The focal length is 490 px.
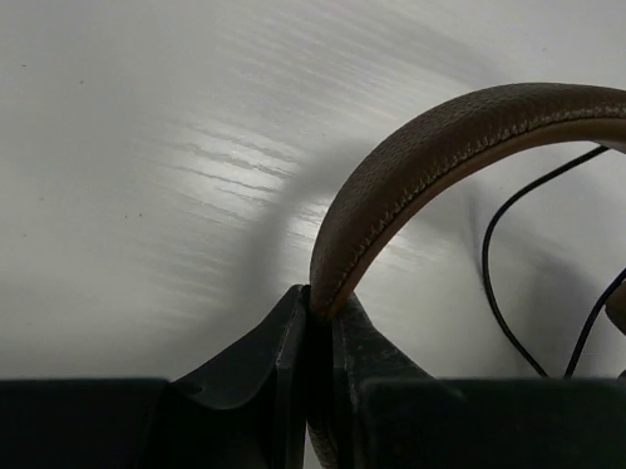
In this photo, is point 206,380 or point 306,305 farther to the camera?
point 306,305

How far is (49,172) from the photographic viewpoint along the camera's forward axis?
0.14 m

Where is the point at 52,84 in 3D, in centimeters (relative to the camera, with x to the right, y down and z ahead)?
(-7.5, -4.3, 14.5)

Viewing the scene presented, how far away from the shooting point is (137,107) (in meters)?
0.15

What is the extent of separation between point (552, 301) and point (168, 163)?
0.17 metres

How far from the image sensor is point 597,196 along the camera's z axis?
220 mm

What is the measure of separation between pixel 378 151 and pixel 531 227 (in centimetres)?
11.0

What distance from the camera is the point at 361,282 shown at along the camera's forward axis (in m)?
0.18

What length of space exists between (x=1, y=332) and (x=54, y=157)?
0.167 ft

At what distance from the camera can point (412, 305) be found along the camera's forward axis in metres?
0.18

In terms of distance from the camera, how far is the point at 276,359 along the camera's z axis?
89 millimetres

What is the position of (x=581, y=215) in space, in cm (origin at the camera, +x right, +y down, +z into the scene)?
(12.2, -0.9, 21.6)

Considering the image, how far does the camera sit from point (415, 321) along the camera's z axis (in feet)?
0.60

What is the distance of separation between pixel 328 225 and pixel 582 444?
101 mm

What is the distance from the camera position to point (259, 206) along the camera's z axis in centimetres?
16.5

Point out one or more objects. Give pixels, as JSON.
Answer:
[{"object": "cord", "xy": [486, 248]}]

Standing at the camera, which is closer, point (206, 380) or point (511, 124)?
point (206, 380)
